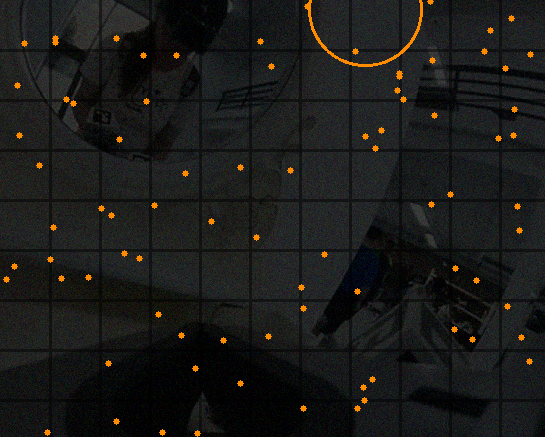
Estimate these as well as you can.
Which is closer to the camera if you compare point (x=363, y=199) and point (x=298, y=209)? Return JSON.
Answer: {"result": "point (x=298, y=209)"}
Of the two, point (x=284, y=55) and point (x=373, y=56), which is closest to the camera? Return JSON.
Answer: {"result": "point (x=284, y=55)"}
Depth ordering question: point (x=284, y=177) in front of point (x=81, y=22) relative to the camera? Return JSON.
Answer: {"result": false}
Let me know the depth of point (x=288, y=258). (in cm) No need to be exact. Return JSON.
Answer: {"result_cm": 60}
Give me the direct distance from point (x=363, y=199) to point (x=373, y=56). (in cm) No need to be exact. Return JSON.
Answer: {"result_cm": 43}
